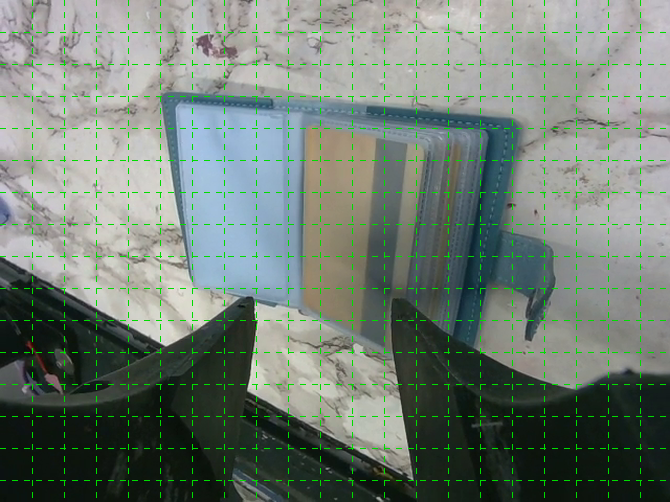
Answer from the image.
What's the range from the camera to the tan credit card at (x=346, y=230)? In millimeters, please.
approximately 167 millimeters
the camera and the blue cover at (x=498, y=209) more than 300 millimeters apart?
no
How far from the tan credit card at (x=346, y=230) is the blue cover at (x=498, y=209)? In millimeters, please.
approximately 58 millimeters
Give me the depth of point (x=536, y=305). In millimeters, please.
approximately 157 millimeters
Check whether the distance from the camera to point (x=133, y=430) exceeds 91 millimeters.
no
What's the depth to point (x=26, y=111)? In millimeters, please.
approximately 288 millimeters
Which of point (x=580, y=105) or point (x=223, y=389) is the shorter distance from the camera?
point (x=223, y=389)
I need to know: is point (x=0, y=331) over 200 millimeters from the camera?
yes
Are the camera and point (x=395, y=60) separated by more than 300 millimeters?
no
